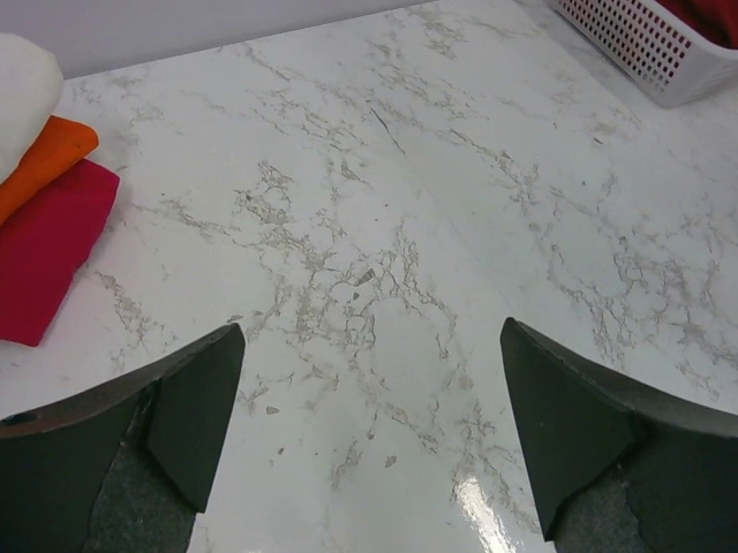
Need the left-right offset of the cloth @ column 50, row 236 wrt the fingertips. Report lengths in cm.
left by 27.5 cm
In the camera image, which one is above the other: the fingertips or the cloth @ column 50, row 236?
the cloth @ column 50, row 236
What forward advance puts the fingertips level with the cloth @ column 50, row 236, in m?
0.189 m
